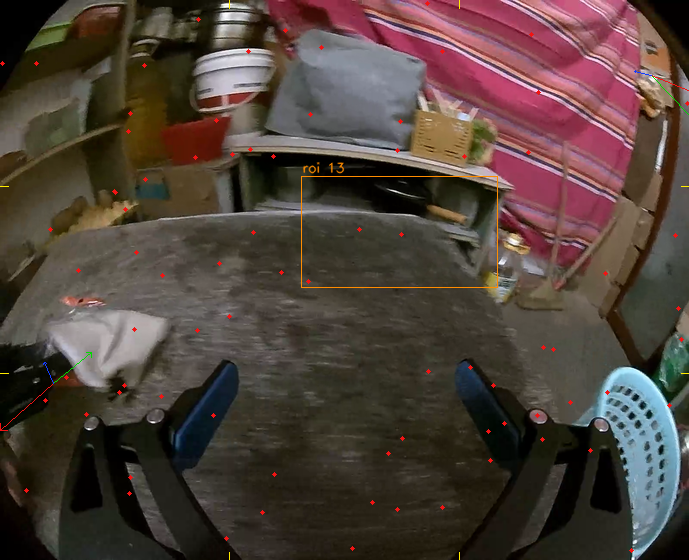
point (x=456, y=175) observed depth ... 58.0 cm
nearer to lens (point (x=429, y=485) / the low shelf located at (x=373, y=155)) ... point (x=429, y=485)
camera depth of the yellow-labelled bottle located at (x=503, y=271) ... 91.9 cm
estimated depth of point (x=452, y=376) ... 18.5 cm
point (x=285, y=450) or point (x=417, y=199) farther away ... point (x=417, y=199)
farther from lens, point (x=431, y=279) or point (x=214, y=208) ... point (x=214, y=208)
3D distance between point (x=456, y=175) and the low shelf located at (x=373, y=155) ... 21.2 cm
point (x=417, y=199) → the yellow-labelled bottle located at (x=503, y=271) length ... 52.0 cm
